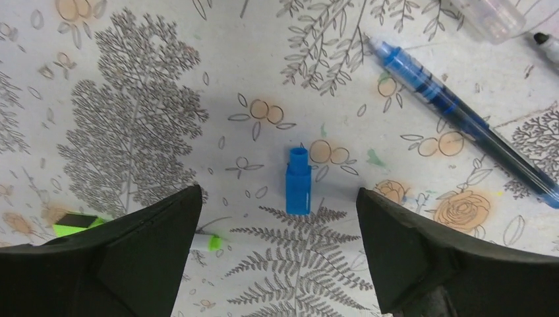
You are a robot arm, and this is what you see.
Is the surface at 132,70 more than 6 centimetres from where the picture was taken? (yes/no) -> yes
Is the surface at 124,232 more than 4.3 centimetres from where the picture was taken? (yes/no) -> yes
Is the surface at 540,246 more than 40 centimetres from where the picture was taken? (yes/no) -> no
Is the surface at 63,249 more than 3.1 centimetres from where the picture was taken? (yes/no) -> yes
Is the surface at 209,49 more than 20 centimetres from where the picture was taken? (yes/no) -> no
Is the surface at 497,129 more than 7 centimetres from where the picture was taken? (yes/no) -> yes
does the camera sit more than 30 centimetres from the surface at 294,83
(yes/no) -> no
